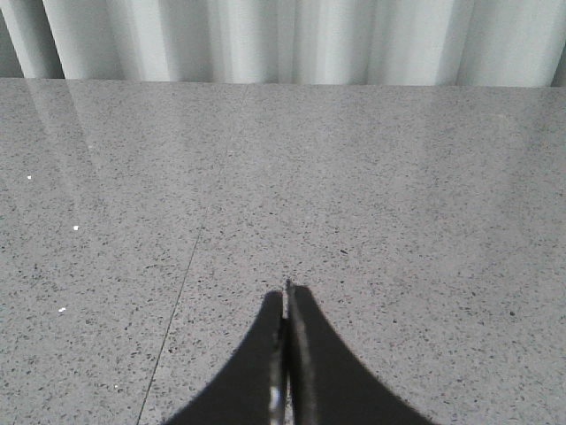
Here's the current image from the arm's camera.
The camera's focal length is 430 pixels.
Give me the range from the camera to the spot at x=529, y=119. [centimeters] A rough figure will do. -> 54 centimeters
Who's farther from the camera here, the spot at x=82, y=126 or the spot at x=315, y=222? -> The spot at x=82, y=126
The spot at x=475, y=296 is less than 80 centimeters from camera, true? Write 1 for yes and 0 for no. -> 1
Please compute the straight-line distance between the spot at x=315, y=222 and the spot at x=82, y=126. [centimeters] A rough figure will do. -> 33 centimeters
